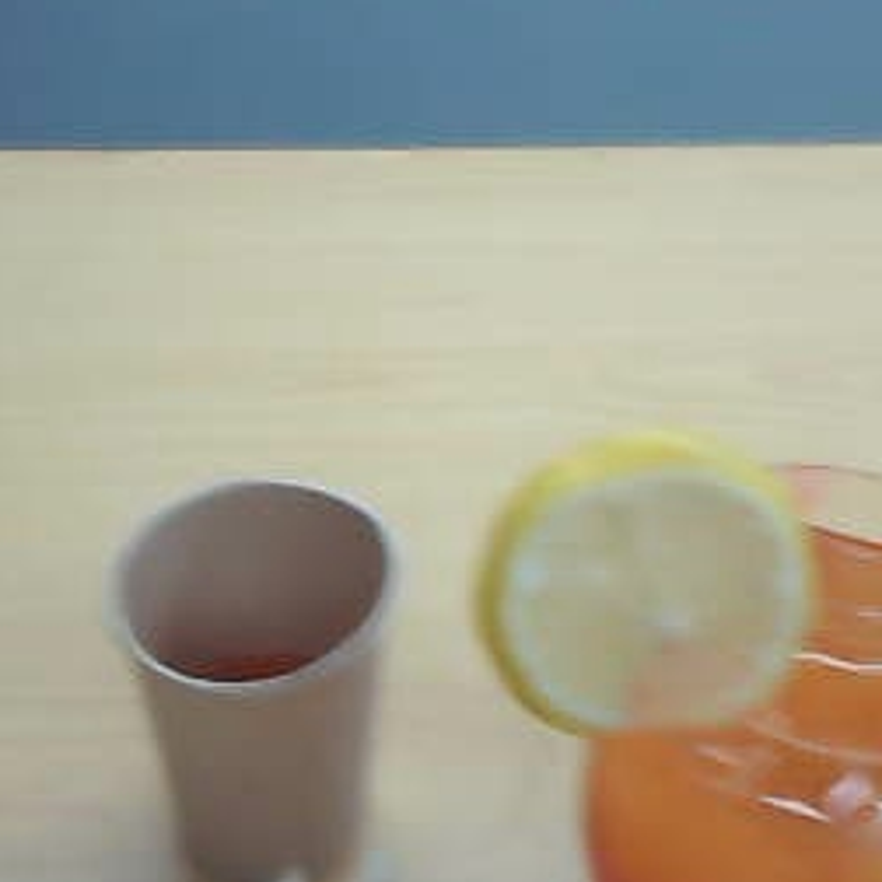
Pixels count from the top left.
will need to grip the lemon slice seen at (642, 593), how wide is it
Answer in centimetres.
5.1 cm

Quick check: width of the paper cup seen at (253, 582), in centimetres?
6.3 cm

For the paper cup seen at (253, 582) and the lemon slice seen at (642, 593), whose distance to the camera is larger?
The paper cup

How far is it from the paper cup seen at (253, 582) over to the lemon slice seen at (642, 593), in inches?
8.5 in

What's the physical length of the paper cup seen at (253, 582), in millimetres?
108 mm

